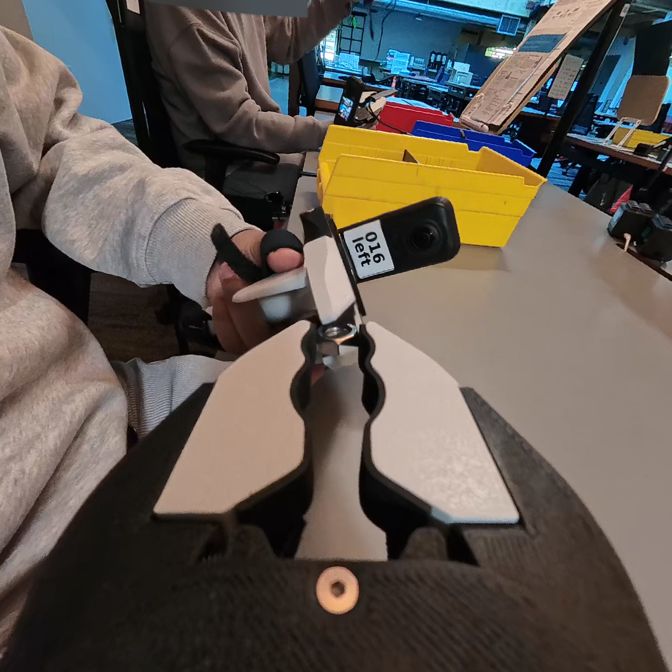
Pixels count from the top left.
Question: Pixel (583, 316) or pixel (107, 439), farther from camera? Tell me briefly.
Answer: Between pixel (583, 316) and pixel (107, 439), the more distant from the lens is pixel (583, 316).

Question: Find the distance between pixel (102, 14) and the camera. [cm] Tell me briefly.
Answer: The camera sees pixel (102, 14) at a depth of 357.1 cm.

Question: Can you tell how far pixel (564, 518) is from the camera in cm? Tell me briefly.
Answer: The camera sees pixel (564, 518) at a depth of 6.3 cm.

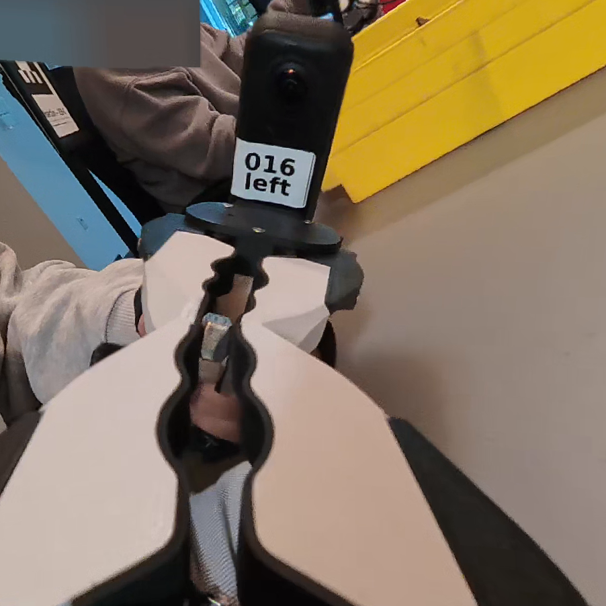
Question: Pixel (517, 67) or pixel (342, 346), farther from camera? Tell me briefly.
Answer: Between pixel (517, 67) and pixel (342, 346), the more distant from the lens is pixel (517, 67).

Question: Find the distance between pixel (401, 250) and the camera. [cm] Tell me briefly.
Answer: The camera sees pixel (401, 250) at a depth of 39.9 cm.

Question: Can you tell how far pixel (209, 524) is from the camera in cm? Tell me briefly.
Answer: The camera sees pixel (209, 524) at a depth of 24.9 cm.

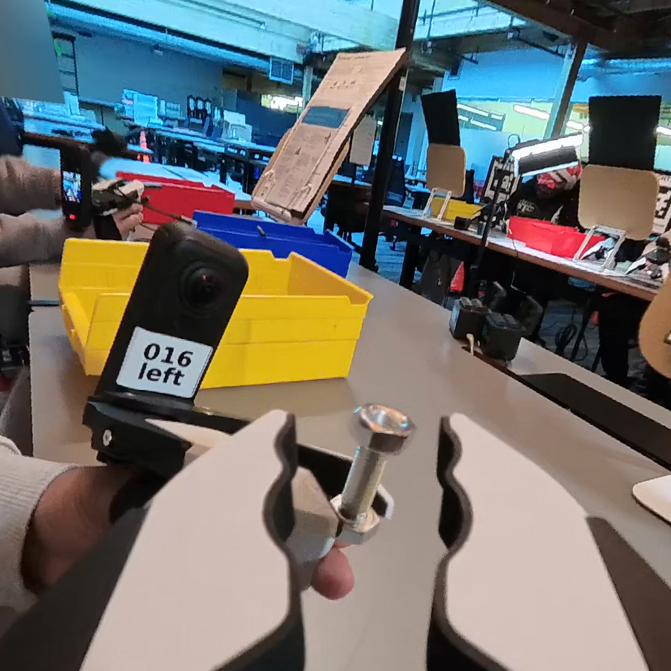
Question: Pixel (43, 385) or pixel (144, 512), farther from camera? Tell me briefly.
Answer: Between pixel (43, 385) and pixel (144, 512), the more distant from the lens is pixel (43, 385).

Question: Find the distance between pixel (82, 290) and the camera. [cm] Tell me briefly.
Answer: The camera sees pixel (82, 290) at a depth of 64.8 cm.

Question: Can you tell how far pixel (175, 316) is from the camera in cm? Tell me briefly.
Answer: The camera sees pixel (175, 316) at a depth of 26.2 cm.

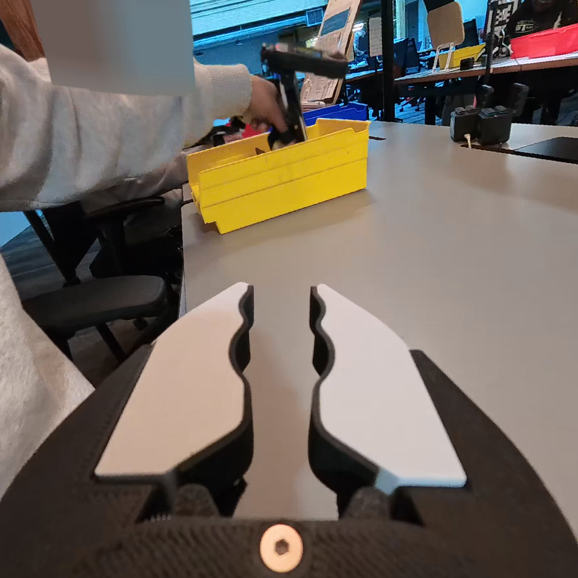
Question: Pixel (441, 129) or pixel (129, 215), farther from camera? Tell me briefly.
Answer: Between pixel (441, 129) and pixel (129, 215), the more distant from the lens is pixel (129, 215).

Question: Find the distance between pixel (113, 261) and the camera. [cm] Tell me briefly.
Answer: The camera sees pixel (113, 261) at a depth of 112.7 cm.

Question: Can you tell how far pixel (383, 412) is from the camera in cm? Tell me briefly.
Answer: The camera sees pixel (383, 412) at a depth of 7.6 cm.

